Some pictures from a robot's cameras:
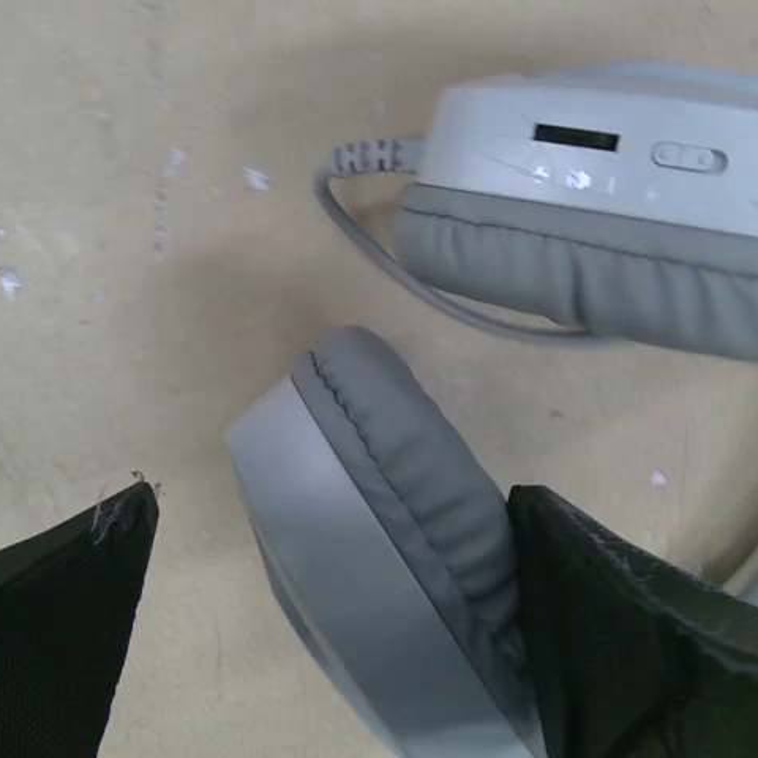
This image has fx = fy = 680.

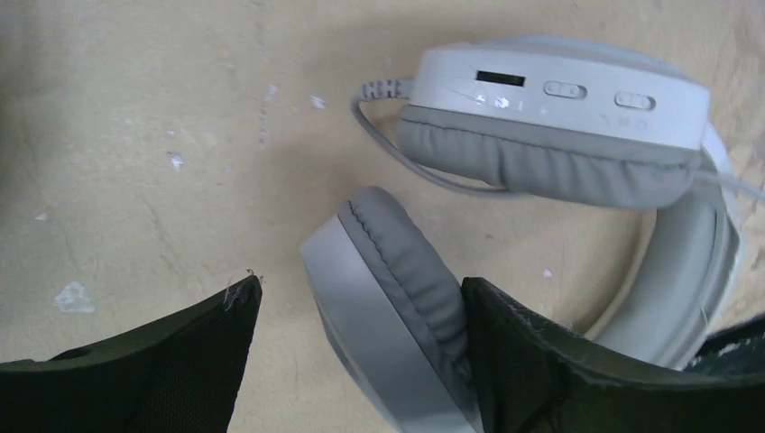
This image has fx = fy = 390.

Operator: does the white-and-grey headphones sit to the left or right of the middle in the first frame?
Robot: right
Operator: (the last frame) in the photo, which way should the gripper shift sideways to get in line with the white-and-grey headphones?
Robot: right
